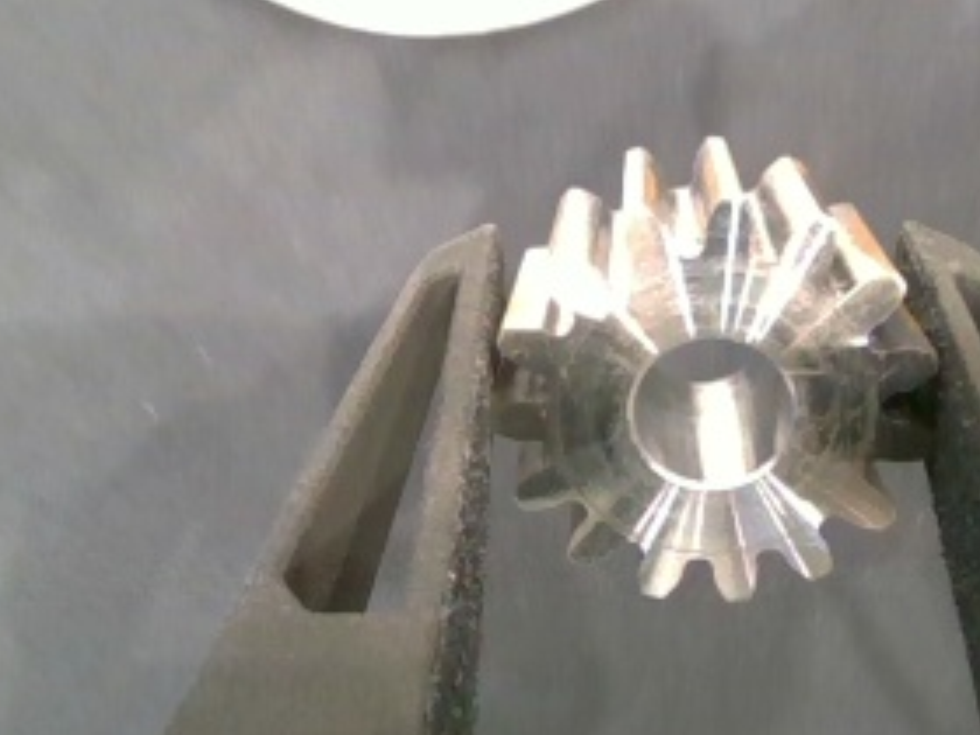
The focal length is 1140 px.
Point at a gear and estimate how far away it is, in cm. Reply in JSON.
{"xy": [708, 337], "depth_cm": 10.5}
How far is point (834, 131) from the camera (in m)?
0.206
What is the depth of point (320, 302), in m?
0.216
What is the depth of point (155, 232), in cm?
21.5
